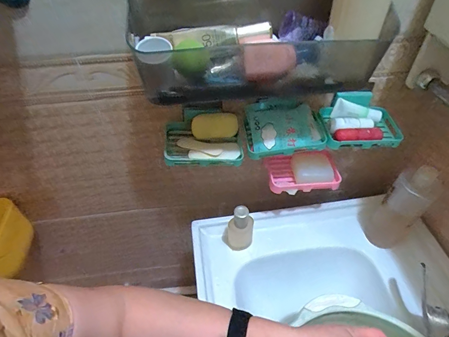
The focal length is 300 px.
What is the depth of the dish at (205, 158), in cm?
48.8
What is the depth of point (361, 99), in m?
0.474
